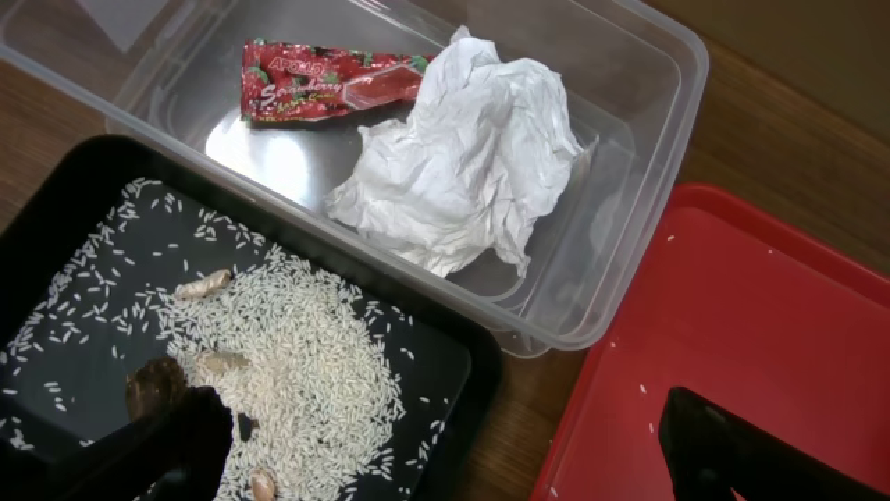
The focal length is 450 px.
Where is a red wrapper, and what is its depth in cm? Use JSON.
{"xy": [308, 82], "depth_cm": 30.1}
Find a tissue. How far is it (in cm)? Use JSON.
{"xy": [452, 187], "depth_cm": 26.6}
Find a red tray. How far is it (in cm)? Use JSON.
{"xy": [753, 322], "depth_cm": 32.0}
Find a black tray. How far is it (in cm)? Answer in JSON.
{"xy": [452, 375], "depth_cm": 28.6}
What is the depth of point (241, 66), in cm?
31.0
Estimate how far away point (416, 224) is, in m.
0.27
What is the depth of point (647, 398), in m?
0.30
